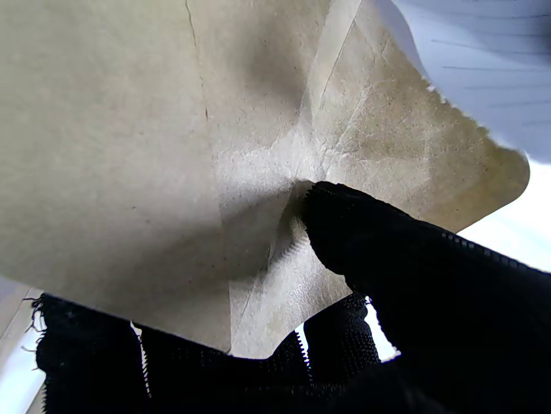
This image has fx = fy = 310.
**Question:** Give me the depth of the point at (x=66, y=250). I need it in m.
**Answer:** ~0.066 m

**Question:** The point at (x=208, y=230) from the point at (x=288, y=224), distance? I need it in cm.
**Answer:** ~3.1 cm

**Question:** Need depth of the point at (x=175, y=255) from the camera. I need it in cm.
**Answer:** ~8.3 cm

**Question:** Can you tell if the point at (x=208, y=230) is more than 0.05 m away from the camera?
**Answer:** yes

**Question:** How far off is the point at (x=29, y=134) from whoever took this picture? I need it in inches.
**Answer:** ~2.4 in

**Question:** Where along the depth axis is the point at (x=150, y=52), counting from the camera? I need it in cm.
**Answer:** ~7.4 cm

